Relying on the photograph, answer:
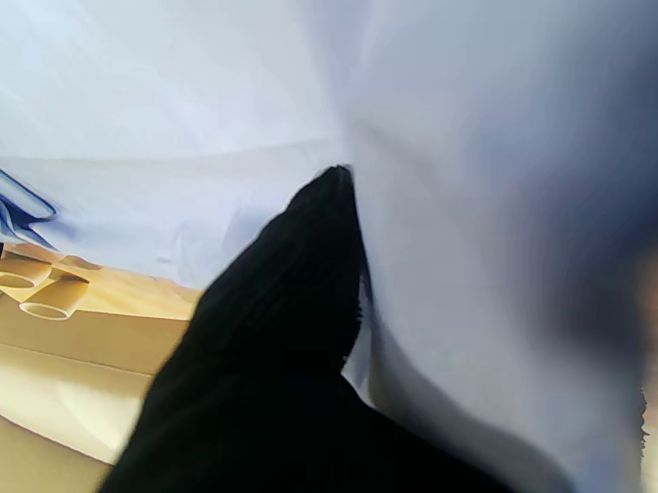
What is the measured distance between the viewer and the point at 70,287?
1.922 ft

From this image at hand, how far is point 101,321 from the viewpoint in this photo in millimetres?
500

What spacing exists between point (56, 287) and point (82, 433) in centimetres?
29.5

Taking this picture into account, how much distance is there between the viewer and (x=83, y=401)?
0.394m

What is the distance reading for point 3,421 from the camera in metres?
0.451

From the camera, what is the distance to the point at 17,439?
425 millimetres

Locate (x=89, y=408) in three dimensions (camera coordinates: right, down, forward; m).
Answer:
(-0.229, 0.156, 0.388)

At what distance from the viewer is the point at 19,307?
60.1cm

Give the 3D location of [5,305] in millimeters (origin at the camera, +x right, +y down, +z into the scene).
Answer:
(-482, 90, 622)

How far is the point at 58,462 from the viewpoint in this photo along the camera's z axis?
1.262 ft

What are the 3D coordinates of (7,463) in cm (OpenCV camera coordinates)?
(-31.8, 21.7, 40.7)

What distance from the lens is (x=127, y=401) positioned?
14.63 inches

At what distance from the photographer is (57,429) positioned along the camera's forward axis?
0.401 meters
